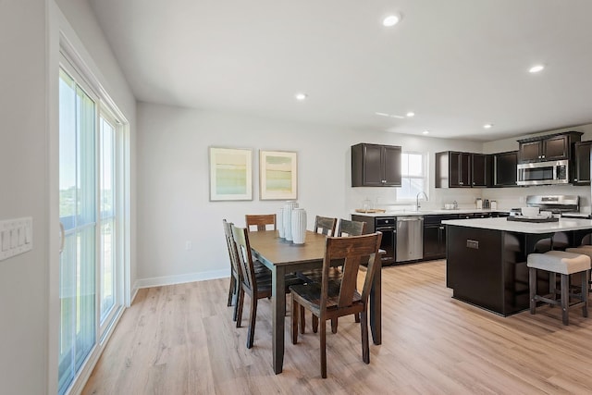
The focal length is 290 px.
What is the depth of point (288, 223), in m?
2.73
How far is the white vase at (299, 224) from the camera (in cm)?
260.7
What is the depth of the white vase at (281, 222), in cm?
286.7
